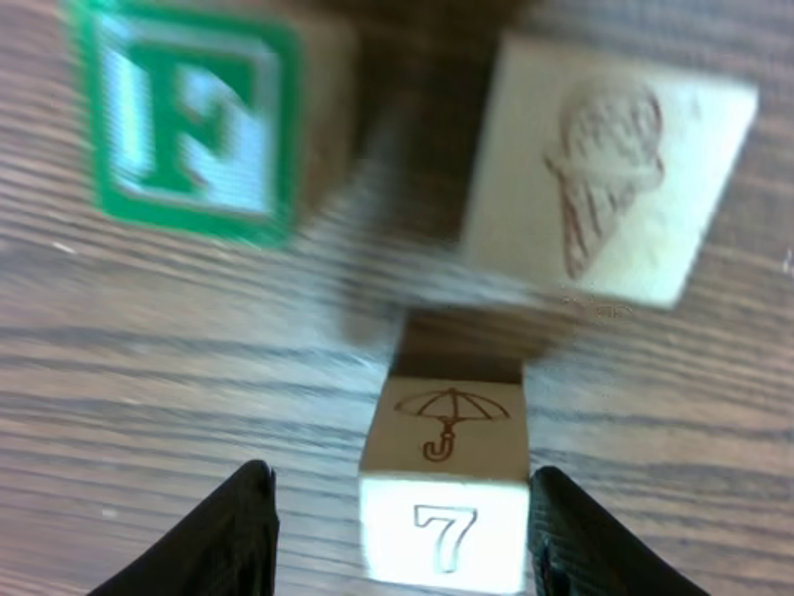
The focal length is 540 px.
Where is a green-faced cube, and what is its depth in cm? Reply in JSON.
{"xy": [219, 88], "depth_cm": 6.7}
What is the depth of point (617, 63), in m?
0.06
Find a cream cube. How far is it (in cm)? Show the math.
Position in the image: (447, 454)
Endpoints: (360, 480), (527, 490)
Size in pixels = sqrt((527 - 360)^2 + (490 - 480)^2) = 167 px
Real size: about 2.8 cm
Depth = focal length * real size / size in pixels = 540 * 2.8 / 167 = 9.1 cm
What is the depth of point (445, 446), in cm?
9.7
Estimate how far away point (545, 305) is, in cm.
10.8
